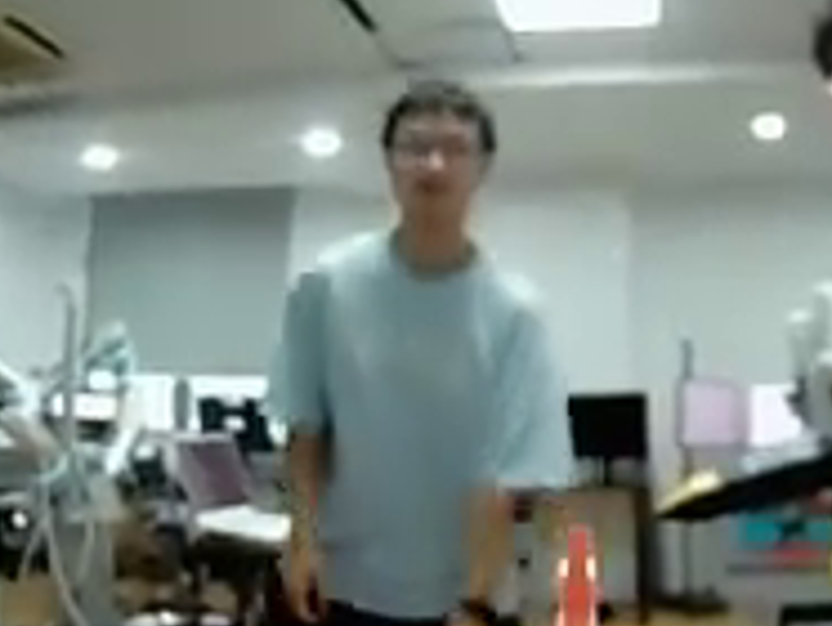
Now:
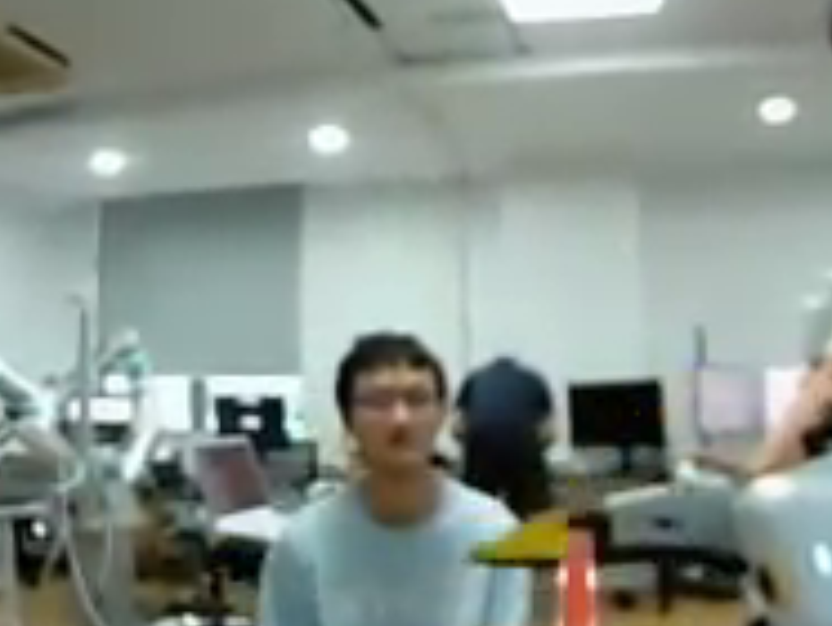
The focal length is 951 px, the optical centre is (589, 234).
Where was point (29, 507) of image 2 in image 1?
[10, 497]
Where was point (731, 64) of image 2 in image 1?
[724, 80]
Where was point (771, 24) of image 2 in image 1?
[764, 41]
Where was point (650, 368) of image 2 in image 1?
[636, 381]
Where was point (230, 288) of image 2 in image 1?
[218, 288]
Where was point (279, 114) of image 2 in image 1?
[273, 115]
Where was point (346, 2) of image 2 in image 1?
[344, 4]
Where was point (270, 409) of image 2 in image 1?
[254, 410]
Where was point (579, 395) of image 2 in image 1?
[563, 405]
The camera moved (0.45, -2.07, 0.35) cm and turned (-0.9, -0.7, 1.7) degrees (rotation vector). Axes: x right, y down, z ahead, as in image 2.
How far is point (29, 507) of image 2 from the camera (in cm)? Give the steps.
Same point in image 1: (10, 497)
Lens distortion: too large to triangulate
Estimated depth: about 265.4 cm
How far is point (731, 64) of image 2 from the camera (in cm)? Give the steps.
Same point in image 1: (724, 80)
Lens distortion: small
Without the rotation = (724, 80) rotated by (0.9, 0.7, -1.7) degrees = (731, 60)
Disparity in y = 60 - 64 = -4 px, too small to triangulate
Estimated depth: about 422.5 cm
